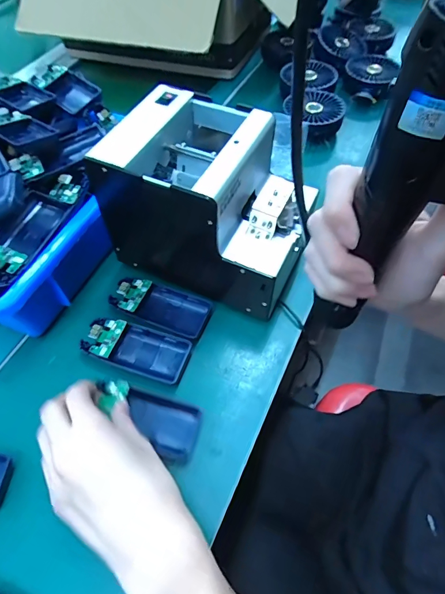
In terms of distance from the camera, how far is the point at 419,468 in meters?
0.369

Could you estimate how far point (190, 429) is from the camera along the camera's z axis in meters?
0.323

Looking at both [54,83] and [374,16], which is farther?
[374,16]

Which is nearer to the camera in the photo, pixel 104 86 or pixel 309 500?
pixel 309 500

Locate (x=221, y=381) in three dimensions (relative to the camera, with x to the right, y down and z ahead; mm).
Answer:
(-1, 79, 353)

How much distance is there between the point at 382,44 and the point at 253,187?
495mm

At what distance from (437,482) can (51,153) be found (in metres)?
0.512

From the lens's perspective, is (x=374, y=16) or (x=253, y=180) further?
(x=374, y=16)

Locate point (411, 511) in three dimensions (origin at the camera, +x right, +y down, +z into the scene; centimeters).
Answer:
(18.0, 20.4, 36.0)

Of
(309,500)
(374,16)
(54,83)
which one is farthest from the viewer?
(374,16)

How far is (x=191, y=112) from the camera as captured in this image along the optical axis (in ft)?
1.218

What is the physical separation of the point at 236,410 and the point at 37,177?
29.4 cm

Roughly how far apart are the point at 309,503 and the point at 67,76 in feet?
1.898

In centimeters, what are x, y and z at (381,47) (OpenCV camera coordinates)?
(27.5, -43.2, 65.6)

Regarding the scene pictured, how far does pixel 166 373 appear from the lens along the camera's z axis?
0.349 m

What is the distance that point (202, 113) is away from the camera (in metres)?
0.366

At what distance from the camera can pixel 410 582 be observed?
1.101 feet

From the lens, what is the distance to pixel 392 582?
0.343m

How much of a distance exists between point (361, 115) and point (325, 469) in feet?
1.691

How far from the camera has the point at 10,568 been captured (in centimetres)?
27.7

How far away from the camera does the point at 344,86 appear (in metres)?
0.607

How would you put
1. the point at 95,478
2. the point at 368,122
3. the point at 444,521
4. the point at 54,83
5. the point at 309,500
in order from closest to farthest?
the point at 95,478, the point at 444,521, the point at 309,500, the point at 54,83, the point at 368,122
